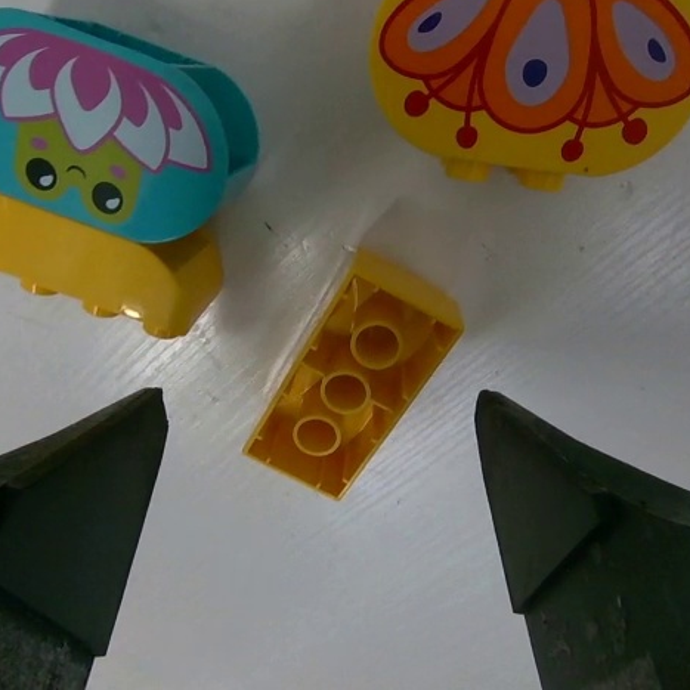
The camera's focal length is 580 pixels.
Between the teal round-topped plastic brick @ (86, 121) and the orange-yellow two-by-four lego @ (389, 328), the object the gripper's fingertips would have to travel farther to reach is the teal round-topped plastic brick.
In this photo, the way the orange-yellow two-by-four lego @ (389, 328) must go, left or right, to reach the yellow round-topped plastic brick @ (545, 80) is right.
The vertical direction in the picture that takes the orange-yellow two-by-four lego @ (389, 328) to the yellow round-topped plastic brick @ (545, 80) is up.
